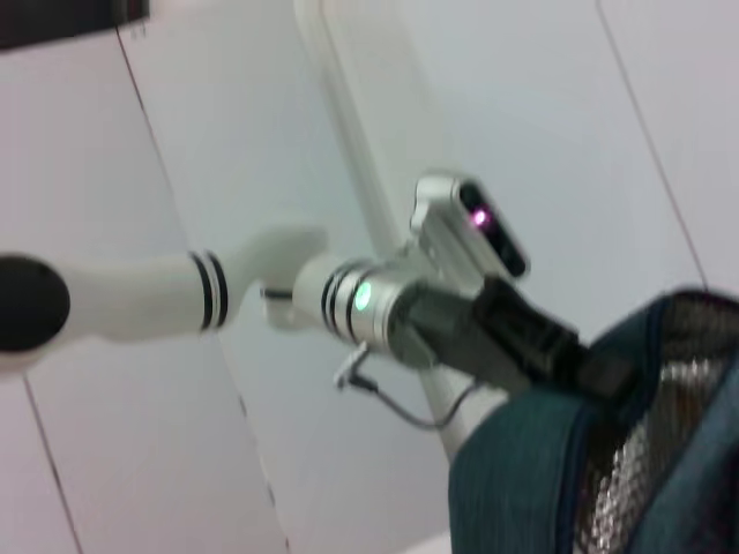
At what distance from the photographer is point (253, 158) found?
3.899ft

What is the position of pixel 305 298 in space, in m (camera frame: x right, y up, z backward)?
(-0.050, -0.014, -0.484)

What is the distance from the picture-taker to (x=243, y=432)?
121.7cm

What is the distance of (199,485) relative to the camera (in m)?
1.207

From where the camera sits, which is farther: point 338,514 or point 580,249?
point 338,514

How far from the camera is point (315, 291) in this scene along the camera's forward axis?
0.473 m

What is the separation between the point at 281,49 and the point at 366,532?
0.849 meters

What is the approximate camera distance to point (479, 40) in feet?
2.601

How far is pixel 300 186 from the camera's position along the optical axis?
1194 millimetres

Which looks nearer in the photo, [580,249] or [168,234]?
[580,249]

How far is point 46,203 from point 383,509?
77.1 centimetres

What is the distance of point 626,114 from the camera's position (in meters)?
0.642

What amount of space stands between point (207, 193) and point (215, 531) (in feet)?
1.898

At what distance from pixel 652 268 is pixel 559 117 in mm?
180

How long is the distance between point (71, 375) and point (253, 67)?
60.3 cm

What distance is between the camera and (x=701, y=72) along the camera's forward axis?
0.565 meters

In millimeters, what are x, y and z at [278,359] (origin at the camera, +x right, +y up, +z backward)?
(-172, -141, -1220)

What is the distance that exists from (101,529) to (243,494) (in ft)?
0.777

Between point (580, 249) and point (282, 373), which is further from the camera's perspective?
point (282, 373)

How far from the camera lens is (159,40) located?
1.174 m

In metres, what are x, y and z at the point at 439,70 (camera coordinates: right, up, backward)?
(0.077, 0.260, -0.877)
